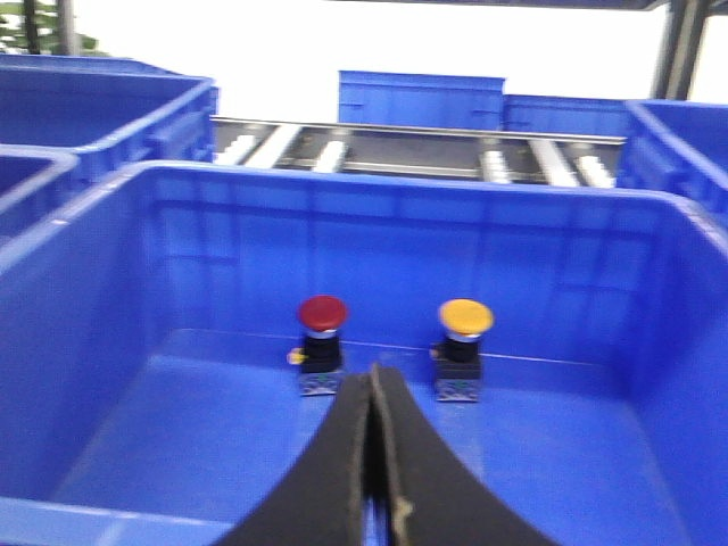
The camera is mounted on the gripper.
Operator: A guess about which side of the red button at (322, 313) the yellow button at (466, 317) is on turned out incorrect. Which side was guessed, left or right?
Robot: left
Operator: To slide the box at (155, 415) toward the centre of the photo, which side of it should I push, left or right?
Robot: left
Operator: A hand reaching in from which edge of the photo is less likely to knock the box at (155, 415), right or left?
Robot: right
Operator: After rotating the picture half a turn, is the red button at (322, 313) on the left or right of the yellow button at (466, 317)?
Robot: right
